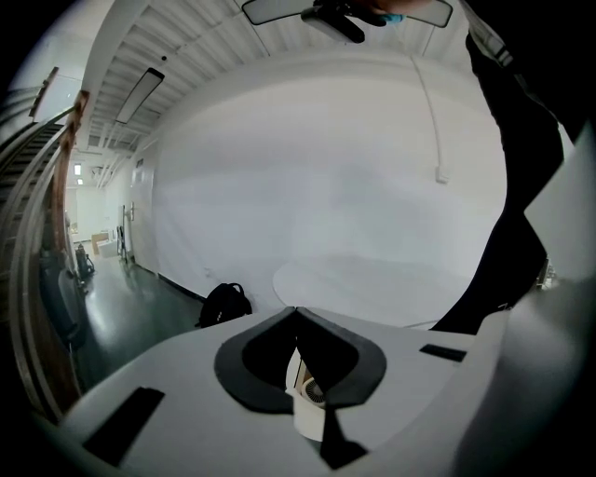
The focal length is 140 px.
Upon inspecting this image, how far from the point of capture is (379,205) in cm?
63.8

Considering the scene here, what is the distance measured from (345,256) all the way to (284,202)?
1.516 ft

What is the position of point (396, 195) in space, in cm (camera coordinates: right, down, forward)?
(50.2, -21.8, 60.3)

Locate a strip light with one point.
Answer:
(140,93)

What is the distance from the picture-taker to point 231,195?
89.4cm

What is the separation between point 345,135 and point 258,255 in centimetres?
88.5

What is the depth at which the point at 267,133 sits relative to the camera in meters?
0.744

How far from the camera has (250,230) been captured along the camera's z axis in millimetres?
897

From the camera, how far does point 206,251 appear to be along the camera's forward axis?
1.071m

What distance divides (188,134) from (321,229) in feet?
4.884

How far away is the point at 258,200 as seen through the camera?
840 mm

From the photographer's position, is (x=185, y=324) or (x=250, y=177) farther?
(x=185, y=324)

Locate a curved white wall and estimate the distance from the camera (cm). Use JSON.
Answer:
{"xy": [326, 187], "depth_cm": 70.8}

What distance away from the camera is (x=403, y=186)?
1.910ft

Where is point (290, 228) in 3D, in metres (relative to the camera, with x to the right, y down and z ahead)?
(-0.036, -0.057, 0.816)

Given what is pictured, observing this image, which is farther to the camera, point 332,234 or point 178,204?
point 178,204

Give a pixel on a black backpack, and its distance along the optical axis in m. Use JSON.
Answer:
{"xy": [223, 303], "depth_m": 0.860}

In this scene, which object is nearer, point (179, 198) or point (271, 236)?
point (271, 236)

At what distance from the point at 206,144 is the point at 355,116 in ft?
3.592

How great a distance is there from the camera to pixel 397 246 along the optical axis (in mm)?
643
